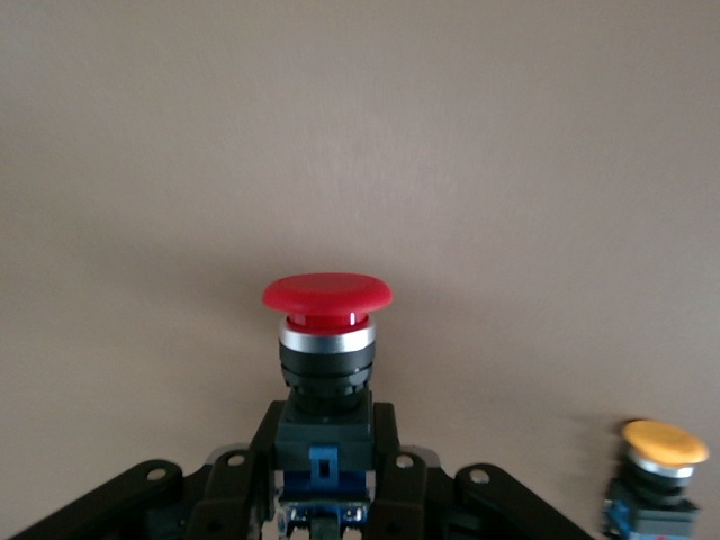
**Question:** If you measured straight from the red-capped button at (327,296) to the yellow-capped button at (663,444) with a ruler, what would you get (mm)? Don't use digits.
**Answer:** Two hundred thirty-seven millimetres.

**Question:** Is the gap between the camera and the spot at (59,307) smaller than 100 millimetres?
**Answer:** No.

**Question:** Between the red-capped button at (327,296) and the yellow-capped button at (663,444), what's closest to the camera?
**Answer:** The red-capped button.

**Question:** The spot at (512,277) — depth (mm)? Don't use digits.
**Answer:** Two hundred fifty-four millimetres.

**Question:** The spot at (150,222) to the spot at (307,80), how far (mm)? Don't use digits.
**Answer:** One hundred nineteen millimetres.

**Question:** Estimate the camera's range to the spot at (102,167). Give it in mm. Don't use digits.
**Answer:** Two hundred forty-one millimetres.

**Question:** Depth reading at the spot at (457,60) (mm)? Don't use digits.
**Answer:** Two hundred thirty-nine millimetres.

